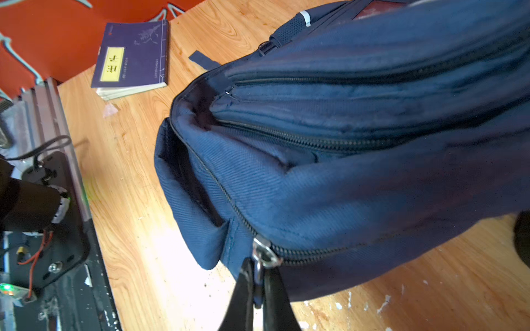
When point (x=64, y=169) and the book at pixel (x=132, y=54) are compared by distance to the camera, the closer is point (x=64, y=169).
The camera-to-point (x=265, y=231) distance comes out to 9.2cm.
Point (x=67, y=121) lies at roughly 36.9cm from the camera.
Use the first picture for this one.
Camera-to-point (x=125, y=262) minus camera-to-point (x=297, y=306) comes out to 4.2cm.
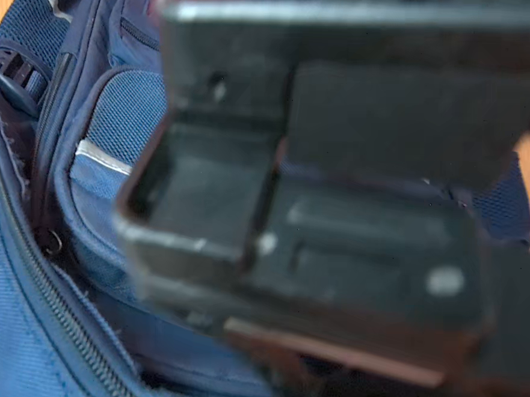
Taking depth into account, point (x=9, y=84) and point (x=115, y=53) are 6.1cm apart.
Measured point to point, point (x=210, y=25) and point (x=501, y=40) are 3.2cm apart.
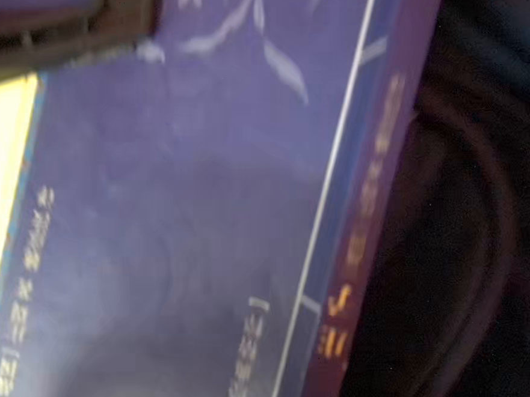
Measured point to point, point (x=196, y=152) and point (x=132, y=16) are 3.4cm apart.
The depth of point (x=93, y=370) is 9.1cm.
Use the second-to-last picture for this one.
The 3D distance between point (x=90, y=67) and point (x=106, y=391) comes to 16.8cm.
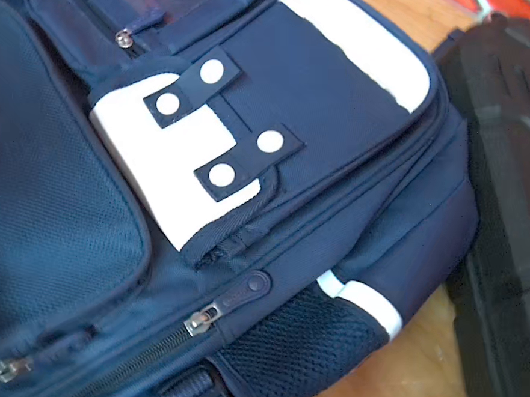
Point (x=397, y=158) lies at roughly 24.4cm from the camera.
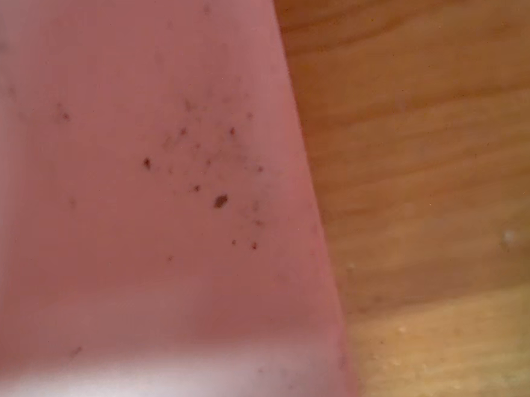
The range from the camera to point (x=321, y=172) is 11.5cm.
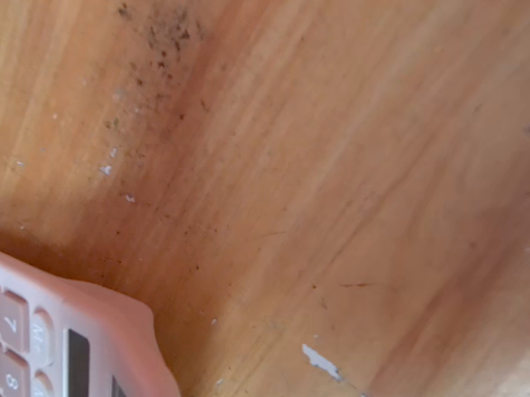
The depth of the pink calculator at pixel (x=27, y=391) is 11.0cm.
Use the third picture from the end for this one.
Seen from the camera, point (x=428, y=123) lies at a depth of 25.7cm.
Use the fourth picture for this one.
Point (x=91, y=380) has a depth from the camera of 17.1cm.
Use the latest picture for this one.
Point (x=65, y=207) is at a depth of 15.1cm.
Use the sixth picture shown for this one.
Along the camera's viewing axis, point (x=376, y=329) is 12.3cm out.
